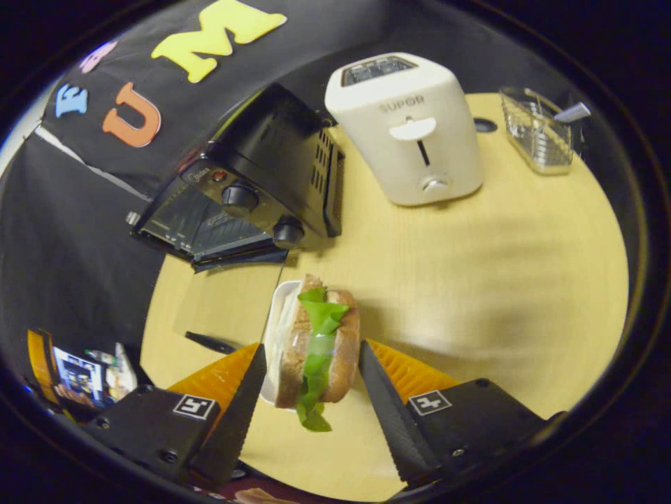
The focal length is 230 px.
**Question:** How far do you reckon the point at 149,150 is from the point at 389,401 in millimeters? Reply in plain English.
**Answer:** ~1008 millimetres

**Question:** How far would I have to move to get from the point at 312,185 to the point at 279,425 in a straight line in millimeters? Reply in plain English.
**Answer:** My estimate is 308 millimetres.

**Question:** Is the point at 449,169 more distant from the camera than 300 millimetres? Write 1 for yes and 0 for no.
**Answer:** 0

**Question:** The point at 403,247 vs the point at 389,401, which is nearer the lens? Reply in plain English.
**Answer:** the point at 389,401

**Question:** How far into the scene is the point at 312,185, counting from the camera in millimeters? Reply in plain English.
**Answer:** Depth: 221 millimetres.

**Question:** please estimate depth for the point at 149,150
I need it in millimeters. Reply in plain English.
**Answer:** Somewhere near 544 millimetres.

